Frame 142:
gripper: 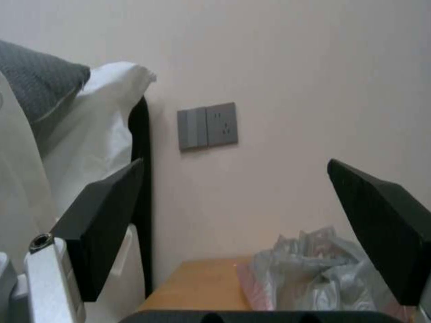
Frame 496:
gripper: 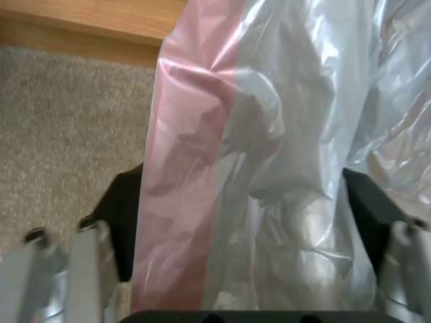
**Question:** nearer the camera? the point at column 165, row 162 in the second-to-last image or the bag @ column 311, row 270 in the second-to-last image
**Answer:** the bag @ column 311, row 270 in the second-to-last image

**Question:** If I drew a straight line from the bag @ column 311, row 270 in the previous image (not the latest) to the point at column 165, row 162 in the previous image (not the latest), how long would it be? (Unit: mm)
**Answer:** 454 mm

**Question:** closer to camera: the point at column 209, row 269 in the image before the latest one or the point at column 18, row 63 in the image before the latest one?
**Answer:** the point at column 18, row 63 in the image before the latest one

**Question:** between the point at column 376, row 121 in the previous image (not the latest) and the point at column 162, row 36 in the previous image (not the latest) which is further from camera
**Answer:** the point at column 162, row 36 in the previous image (not the latest)

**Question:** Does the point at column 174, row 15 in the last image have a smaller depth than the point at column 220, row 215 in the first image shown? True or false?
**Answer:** true

